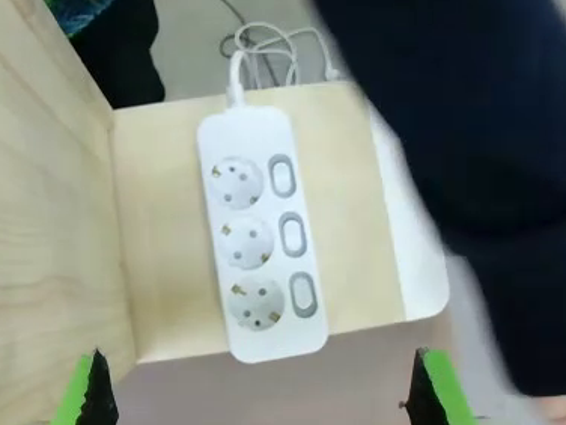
In this image, the depth of the white power strip at (259, 232) is roughly 37.4 centimeters.
The camera depth at pixel (365, 253) is 42.1 centimeters.
Measured from the camera, the farther of pixel (170, 23) and pixel (354, 177) is pixel (170, 23).
The picture puts pixel (381, 279) at a depth of 41.9 centimeters.
